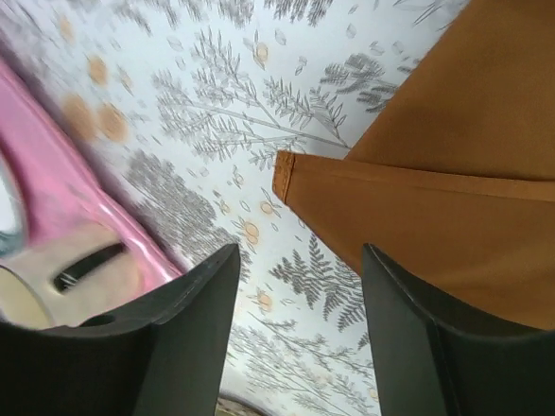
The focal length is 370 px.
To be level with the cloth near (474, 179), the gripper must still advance 4.2 cm.
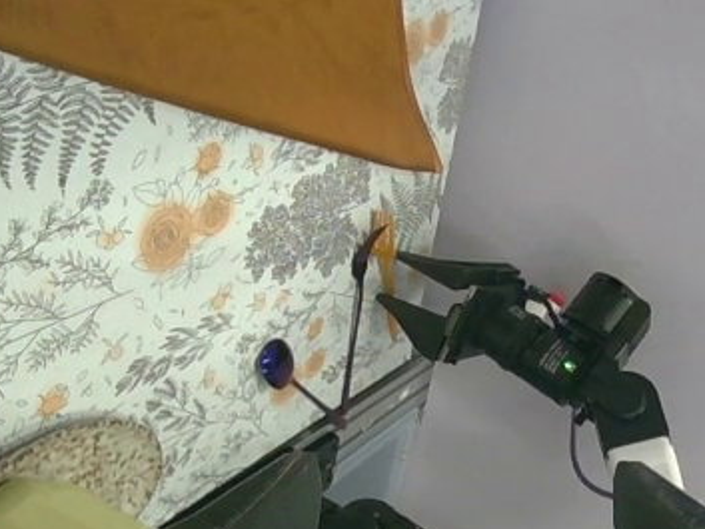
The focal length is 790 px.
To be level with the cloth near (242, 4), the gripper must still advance 37.3 cm.
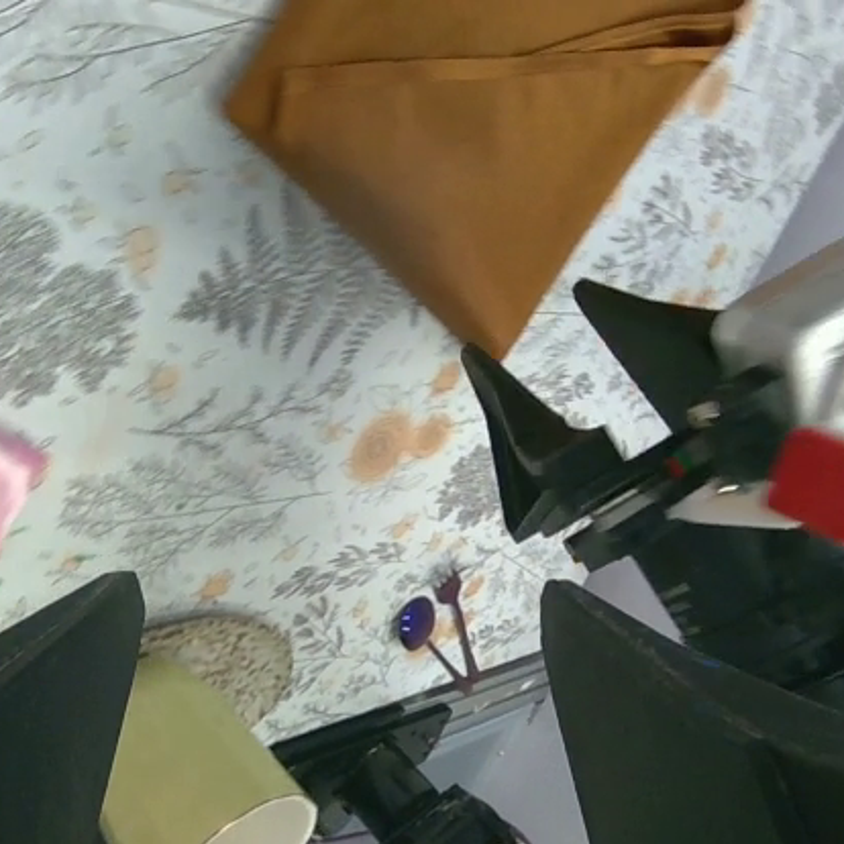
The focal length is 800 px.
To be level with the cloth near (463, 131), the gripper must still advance 27.1 cm.
